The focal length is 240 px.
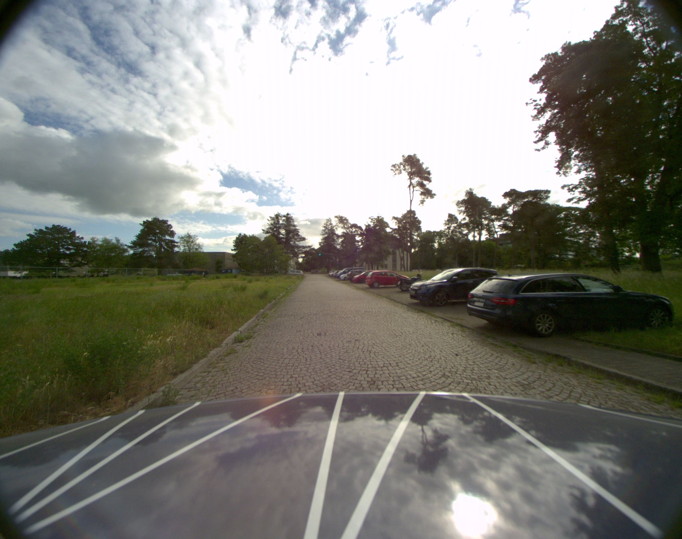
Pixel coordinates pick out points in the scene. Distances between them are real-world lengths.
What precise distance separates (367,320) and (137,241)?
87921mm

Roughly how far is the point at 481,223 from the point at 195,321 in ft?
201

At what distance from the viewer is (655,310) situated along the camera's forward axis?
230 inches

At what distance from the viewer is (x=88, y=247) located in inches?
3092

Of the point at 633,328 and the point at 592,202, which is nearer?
the point at 633,328

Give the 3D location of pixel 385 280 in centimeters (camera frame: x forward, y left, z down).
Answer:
(2034, -365, 71)

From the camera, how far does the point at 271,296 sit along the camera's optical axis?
13.7 m

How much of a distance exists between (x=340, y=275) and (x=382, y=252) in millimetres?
40522

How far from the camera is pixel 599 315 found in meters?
5.46

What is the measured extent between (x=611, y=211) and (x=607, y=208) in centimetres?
125

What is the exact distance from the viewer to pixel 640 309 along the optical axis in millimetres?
5506

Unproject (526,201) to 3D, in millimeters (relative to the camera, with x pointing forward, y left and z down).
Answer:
(52340, -40231, -15330)

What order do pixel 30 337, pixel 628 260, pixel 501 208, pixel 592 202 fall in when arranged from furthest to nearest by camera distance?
pixel 628 260
pixel 501 208
pixel 592 202
pixel 30 337

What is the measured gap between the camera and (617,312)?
5.48 meters

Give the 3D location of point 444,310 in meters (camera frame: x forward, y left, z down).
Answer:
(9.84, -4.19, 1.57)

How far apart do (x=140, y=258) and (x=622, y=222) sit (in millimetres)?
98246

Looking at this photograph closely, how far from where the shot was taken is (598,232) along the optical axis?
1970cm

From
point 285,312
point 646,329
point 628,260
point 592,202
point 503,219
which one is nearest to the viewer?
point 646,329

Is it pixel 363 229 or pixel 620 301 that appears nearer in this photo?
pixel 620 301

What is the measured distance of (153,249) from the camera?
261 ft

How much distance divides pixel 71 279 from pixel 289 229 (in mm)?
54396

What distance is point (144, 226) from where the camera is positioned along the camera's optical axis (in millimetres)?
74120
